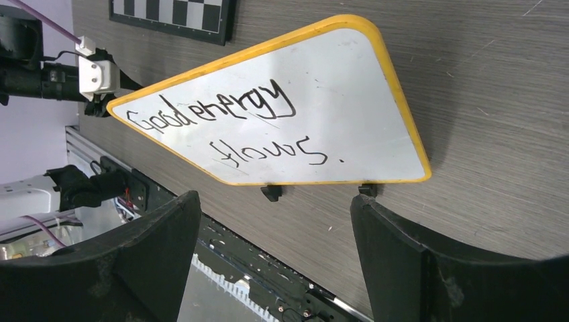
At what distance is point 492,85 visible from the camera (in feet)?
0.880

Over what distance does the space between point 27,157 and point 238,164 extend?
0.754 metres

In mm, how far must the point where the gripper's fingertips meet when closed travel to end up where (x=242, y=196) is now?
341

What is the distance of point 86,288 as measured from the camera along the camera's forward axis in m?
0.062

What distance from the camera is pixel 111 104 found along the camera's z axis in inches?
12.02

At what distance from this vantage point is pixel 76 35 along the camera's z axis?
69.0 centimetres

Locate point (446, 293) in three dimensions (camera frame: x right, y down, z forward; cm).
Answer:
(3.8, 3.0, 6.6)

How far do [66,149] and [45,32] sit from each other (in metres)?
0.324

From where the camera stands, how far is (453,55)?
280 mm

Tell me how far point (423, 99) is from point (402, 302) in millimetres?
265

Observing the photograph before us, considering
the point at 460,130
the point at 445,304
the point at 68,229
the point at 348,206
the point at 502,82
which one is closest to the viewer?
the point at 445,304

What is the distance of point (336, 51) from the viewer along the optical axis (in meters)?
0.174

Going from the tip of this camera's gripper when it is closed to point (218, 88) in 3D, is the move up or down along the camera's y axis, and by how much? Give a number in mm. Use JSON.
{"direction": "up", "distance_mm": 80}

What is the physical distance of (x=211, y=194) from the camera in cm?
52.9

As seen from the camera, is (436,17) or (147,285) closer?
(147,285)

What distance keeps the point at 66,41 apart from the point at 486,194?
0.943 meters

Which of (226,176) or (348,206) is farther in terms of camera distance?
(226,176)

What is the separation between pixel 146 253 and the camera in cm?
9.0

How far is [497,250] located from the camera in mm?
293

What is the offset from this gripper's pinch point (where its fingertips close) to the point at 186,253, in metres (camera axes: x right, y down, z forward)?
(-0.039, 0.021, -0.021)

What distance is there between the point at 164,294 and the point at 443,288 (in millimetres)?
90

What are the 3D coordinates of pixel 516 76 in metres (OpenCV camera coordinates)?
(0.211, -0.079, 0.258)

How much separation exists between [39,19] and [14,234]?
705 millimetres

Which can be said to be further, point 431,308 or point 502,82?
point 502,82

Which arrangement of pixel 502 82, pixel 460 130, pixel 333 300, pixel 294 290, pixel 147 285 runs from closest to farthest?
pixel 147 285 → pixel 502 82 → pixel 460 130 → pixel 333 300 → pixel 294 290

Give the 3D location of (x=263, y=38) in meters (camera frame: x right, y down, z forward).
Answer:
(-0.024, -0.174, 0.399)

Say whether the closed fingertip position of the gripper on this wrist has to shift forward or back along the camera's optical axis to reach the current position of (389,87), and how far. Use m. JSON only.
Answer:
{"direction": "forward", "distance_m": 0.040}
